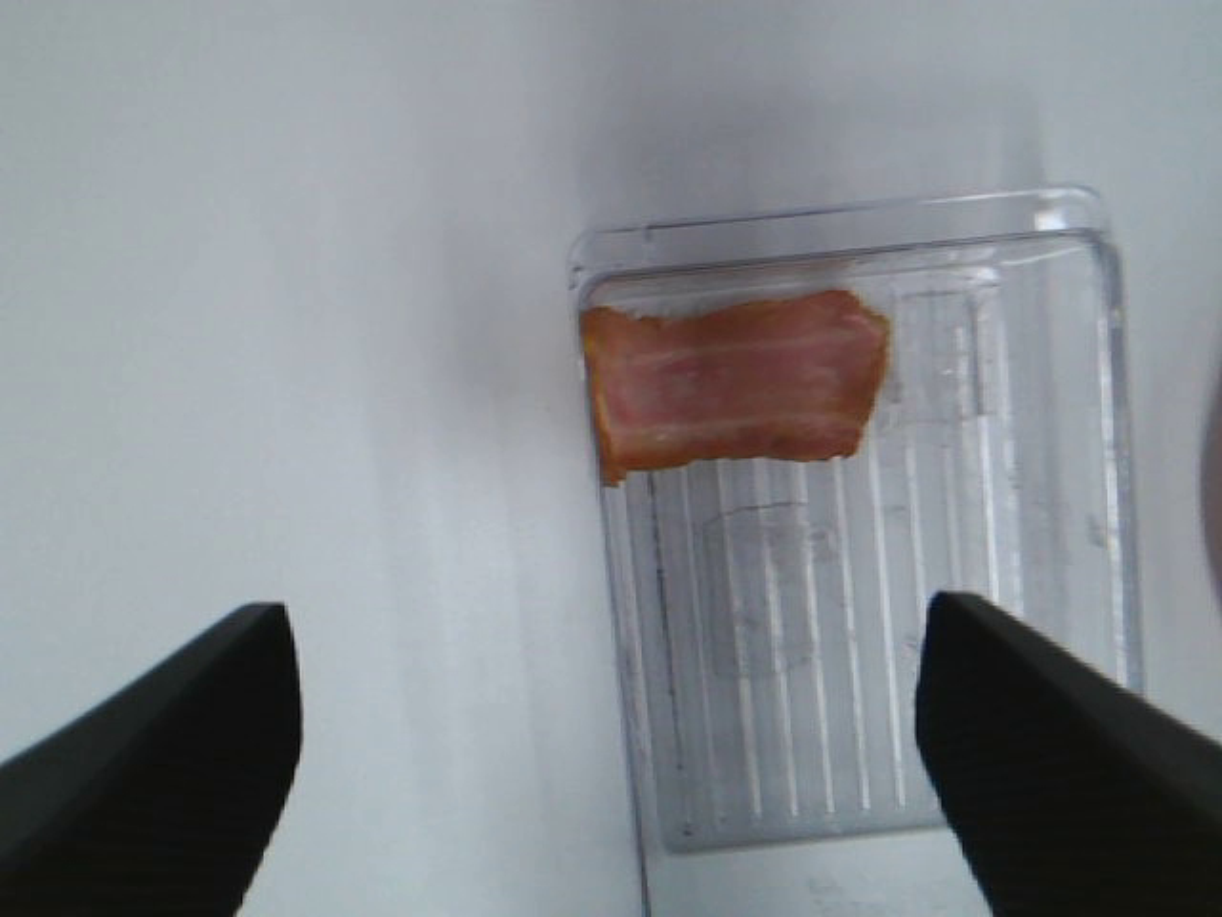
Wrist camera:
- Would you mind estimating how wide the bacon strip is?
a: 0.078 m
b: 0.043 m
- b: 0.043 m
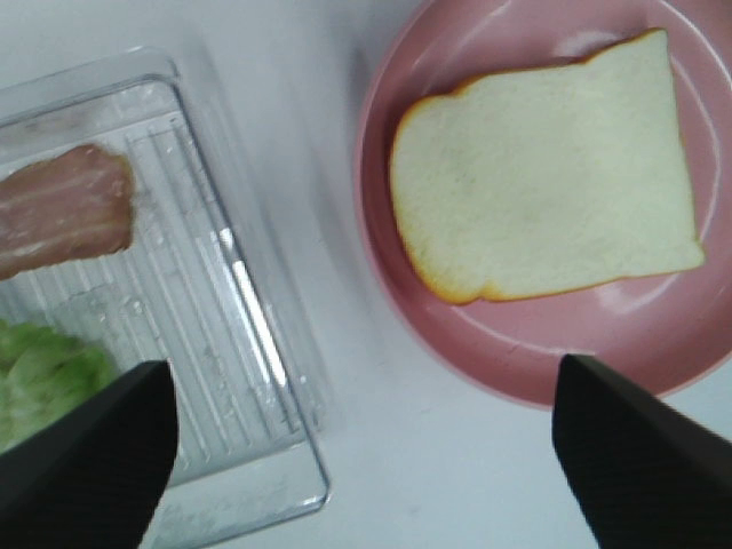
- Would you mind estimating how wide the bread is?
a: 0.129 m
b: 0.256 m
- a: 0.129 m
